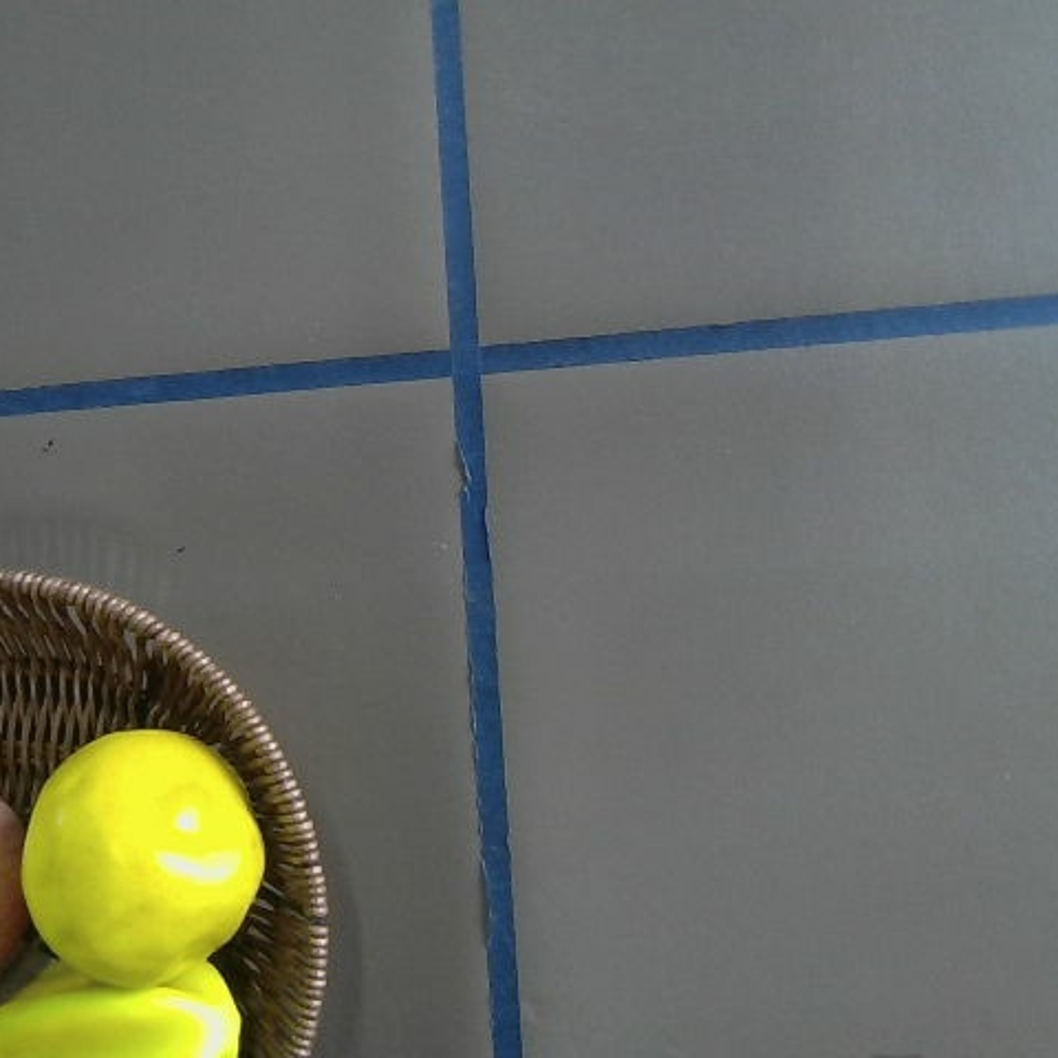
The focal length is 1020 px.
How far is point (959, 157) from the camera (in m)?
0.340
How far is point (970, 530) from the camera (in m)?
0.339
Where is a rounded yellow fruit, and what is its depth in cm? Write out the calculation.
Position in the image: (144, 849)
Endpoints: (84, 746), (192, 963)
Apparent size = √((192 - 84)² + (963 - 746)²) = 242 px
Real size ≈ 7.4 cm
Depth = focal length · real size / apparent size = 1020 · 7.4 / 242 = 31.2 cm
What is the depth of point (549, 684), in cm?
35.7
